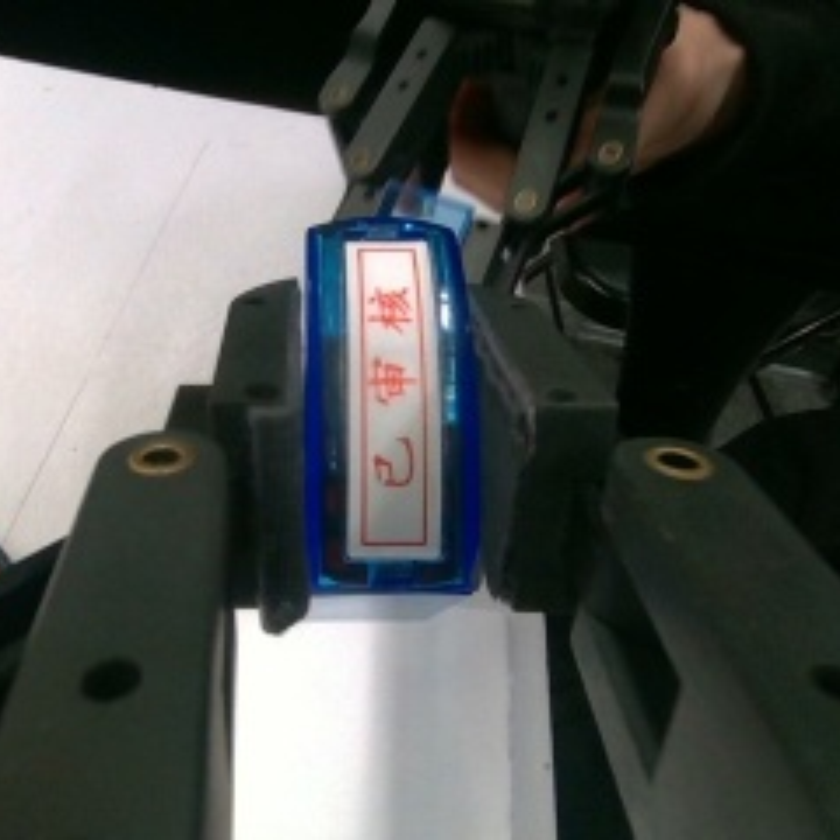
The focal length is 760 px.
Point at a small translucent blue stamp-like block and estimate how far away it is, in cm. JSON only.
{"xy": [390, 355], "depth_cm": 10.2}
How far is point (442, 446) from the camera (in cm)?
10.0
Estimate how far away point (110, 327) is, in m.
0.353
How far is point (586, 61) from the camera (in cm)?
17.9
